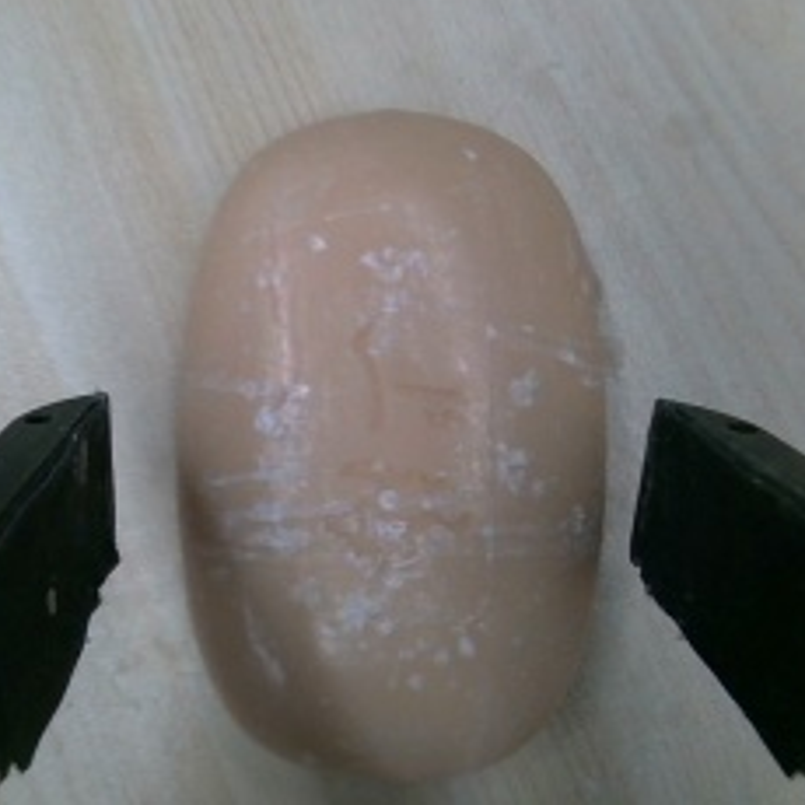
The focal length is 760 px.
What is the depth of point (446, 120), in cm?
10.8
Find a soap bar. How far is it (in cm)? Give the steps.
Position in the image: (390, 379)
Edges: (180, 446), (603, 446)
Size in the image = 603 - 180 = 423 px
True size ≈ 5.6 cm
Distance = focal length × true size / size in the image = 760 × 5.6 / 423 = 10.1 cm
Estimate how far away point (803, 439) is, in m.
0.12
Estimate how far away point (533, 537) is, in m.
0.10
